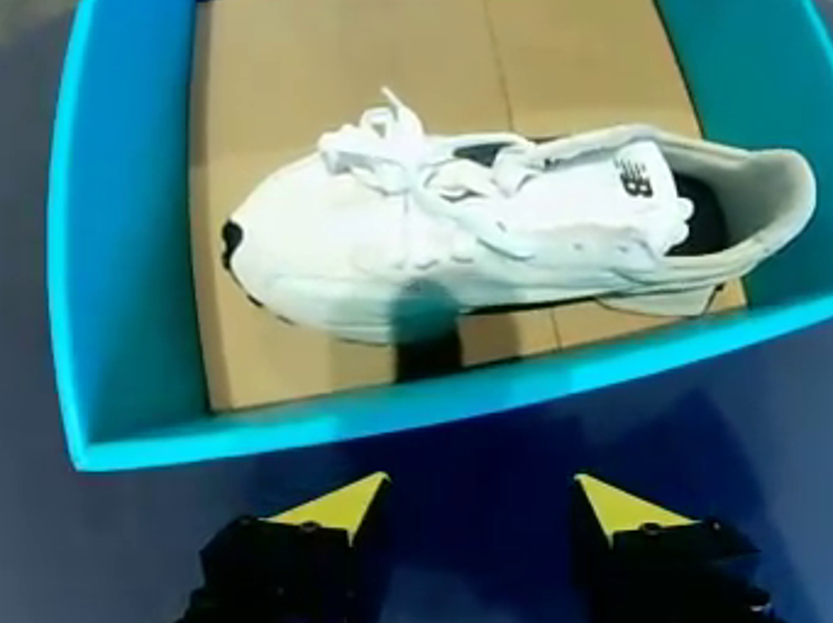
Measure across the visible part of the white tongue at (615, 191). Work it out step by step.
Physical span ≈ 6.8 cm
Opposite edges: (531, 178), (685, 202)
Span in pixels = sqrt((685 - 531)^2 + (202 - 178)^2) = 156 px
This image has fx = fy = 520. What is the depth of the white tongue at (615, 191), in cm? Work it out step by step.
Depth = focal length * physical span / span in pixels = 520 * 6.8 / 156 = 22.7 cm
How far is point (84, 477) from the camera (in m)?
0.24
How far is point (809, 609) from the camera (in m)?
0.32
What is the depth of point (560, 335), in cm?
30.2
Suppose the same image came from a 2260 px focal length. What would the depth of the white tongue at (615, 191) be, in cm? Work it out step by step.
Depth = focal length * physical span / span in pixels = 2260 * 6.8 / 156 = 98.5 cm
